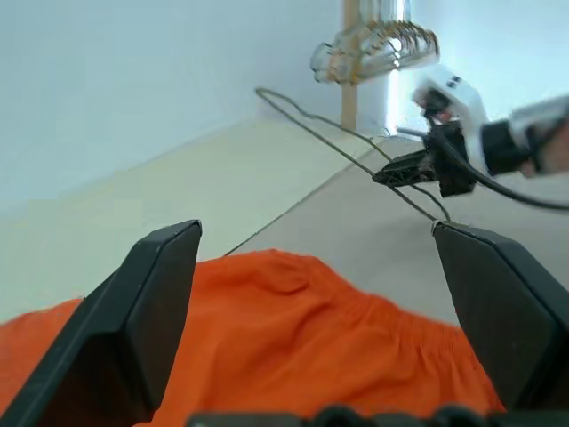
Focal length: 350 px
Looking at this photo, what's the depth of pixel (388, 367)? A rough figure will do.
27 cm.
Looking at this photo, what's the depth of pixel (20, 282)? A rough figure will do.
43 cm.
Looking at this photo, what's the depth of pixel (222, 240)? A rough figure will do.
47 cm.
